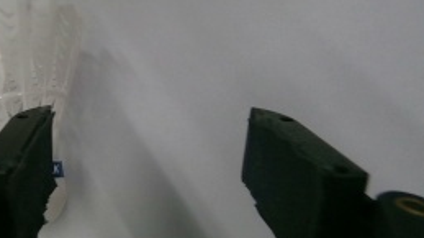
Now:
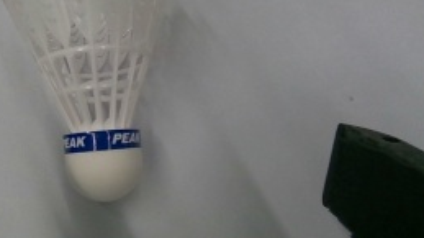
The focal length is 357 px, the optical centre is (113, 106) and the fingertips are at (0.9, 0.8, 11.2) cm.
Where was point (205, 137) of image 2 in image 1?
[128, 162]
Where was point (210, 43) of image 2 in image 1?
[131, 78]
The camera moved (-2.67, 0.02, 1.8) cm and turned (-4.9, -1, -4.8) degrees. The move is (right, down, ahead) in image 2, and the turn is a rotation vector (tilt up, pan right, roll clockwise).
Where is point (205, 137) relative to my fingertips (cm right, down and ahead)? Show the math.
Match in image 1: (128, 162)
Lens distortion: small
With the camera's turn undone = (128, 162) rotated by (4.9, 1, 4.8) degrees = (131, 132)
Shift in x = 131 - 205 = -74 px
Pixels from centre = 131 - 113 = 18 px
Depth = (focal length · move right - pixels from centre · move ahead) / shift = (357 · (-2.67) - 18 · 1.8) / (-74) = (-953.19 - 32.4) / (-74) = -985.59 / (-74) = 13.3 cm
Right of the camera = (x - centre x) · depth / focal length = (205 - 113) · 13.3 / 357 = 3.4 cm
Down from the camera = (y - centre y) · depth / focal length = (137 - 106) · 13.3 / 357 = 1.2 cm
Offset = (right, down, depth) - fingertips = (3.4, 1.2, 13.3) - (0.9, 0.8, 11.2) = (2.5, 0.4, 2.1) cm
Between the fingers? no
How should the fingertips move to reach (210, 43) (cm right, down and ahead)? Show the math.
Match in image 1: (131, 78)
Lens distortion: small
With the camera's turn undone = (131, 78) rotated by (4.9, 1, 4.8) degrees = (141, 49)
Shift in x = 141 - 210 = -69 px
Pixels from centre = 141 - 113 = 28 px
Depth = (focal length · move right - pixels from centre · move ahead) / shift = (357 · (-2.67) - 28 · 1.8) / (-69) = (-953.19 - 50.4) / (-69) = -1003.59 / (-69) = 14.5 cm
Right of the camera = (x - centre x) · depth / focal length = (210 - 113) · 14.5 / 357 = 3.9 cm
Down from the camera = (y - centre y) · depth / focal length = (43 - 106) · 14.5 / 357 = -2.6 cm
Offset = (right, down, depth) - fingertips = (3.9, -2.6, 14.5) - (0.9, 0.8, 11.2) = (3.0, -3.4, 3.3) cm
Between the fingers? no
